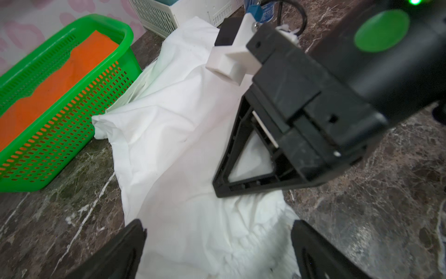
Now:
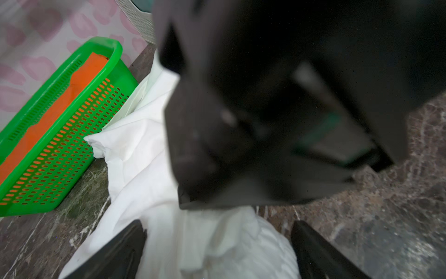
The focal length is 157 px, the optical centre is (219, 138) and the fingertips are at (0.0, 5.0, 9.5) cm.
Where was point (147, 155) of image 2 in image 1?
[156, 140]
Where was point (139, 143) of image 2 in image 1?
[147, 128]
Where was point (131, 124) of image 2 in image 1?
[142, 109]
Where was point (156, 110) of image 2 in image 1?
[164, 98]
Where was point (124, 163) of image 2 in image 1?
[130, 146]
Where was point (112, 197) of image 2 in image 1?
[118, 176]
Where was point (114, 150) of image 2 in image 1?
[123, 132]
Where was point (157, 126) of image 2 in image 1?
[169, 114]
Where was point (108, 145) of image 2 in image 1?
[120, 127]
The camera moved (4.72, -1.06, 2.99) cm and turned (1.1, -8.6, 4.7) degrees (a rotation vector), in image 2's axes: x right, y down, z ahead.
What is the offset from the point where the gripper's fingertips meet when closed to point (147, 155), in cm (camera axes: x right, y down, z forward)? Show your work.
Same point in image 1: (156, 140)
Lens distortion: small
Corrected for the turn = (156, 140) rotated by (-1.1, 8.6, -4.7) degrees = (182, 147)
Disparity in x = 182 - 147 = 35 px
Pixels from centre = 182 - 219 = -37 px
Depth = (focal length * move right - pixels from centre * move ahead) / disparity = (157 * 4.72 - (-37) * 2.99) / 35 = (741.04 - (-110.63)) / 35 = 851.67 / 35 = 24.3 cm
Right of the camera = (x - centre x) * depth / focal length = (147 - 219) * 24.3 / 157 = -11.1 cm
Down from the camera = (y - centre y) * depth / focal length = (155 - 138) * 24.3 / 157 = 2.6 cm
From the fingertips = (right, down, depth) - fingertips = (-11.1, 2.6, 24.3) - (0.0, 5.0, 9.5) = (-11.1, -2.4, 14.8) cm
Between the fingers? no
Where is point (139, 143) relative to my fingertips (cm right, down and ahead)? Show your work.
Same point in image 1: (147, 128)
Lens distortion: small
Corrected for the turn = (147, 128) rotated by (-1.1, 8.6, -4.7) degrees = (173, 136)
Disparity in x = 173 - 139 = 34 px
Pixels from centre = 173 - 219 = -46 px
Depth = (focal length * move right - pixels from centre * move ahead) / disparity = (157 * 4.72 - (-46) * 2.99) / 34 = (741.04 - (-137.54)) / 34 = 878.58 / 34 = 25.8 cm
Right of the camera = (x - centre x) * depth / focal length = (139 - 219) * 25.8 / 157 = -13.1 cm
Down from the camera = (y - centre y) * depth / focal length = (143 - 138) * 25.8 / 157 = 0.8 cm
From the fingertips = (right, down, depth) - fingertips = (-13.1, 0.8, 25.8) - (0.0, 5.0, 9.5) = (-13.1, -4.2, 16.3) cm
Between the fingers? no
